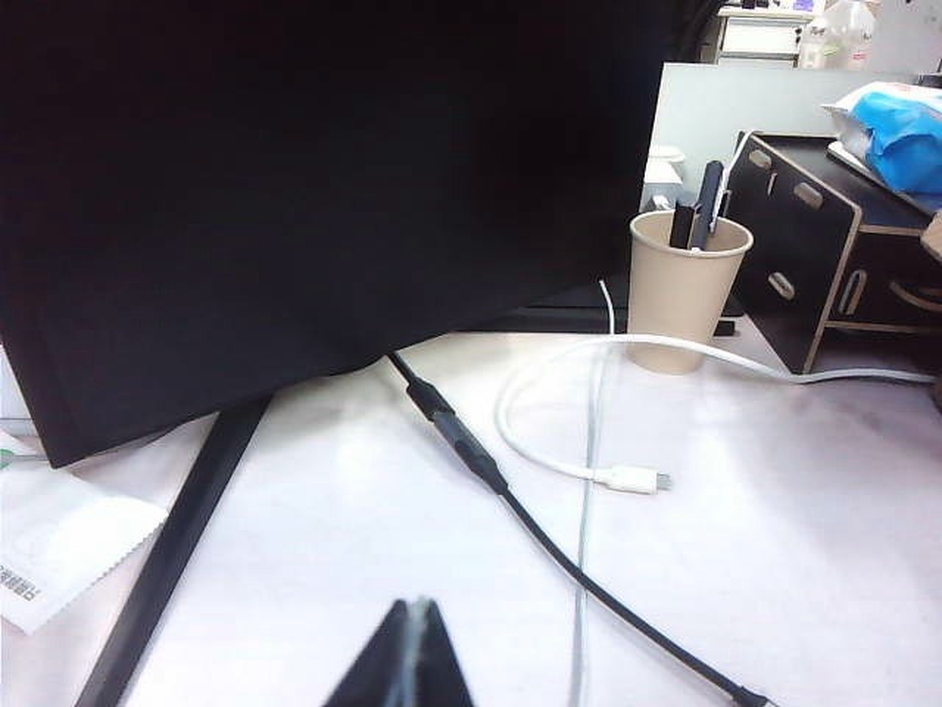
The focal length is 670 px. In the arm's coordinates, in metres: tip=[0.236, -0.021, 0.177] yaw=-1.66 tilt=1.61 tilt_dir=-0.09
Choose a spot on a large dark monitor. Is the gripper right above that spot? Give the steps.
Large dark monitor: at (293, 190)
Going straight down, the gripper lands: below the picture
Error right in the picture: about -0.078 m
Error up in the picture: about 0.230 m
Picture right, in the arm's axes = (cos(yaw), sin(yaw)) = (cos(-1.66), sin(-1.66)) = (-0.089, -0.996)
Picture up, in the arm's axes = (-sin(yaw), cos(yaw)) = (0.996, -0.089)
Move = error right * picture right + error up * picture up = -0.078 * (-0.089, -0.996) + 0.230 * (0.996, -0.089) = (0.236, 0.057) m
Target = tip + move = (0.236, -0.021) + (0.236, 0.057) = (0.472, 0.036) m
Distance to move = sqrt(0.236^2 + 0.057^2) = 0.243 m
Lined up (within 0.02 m)? 0.243 >= 0.02, so no
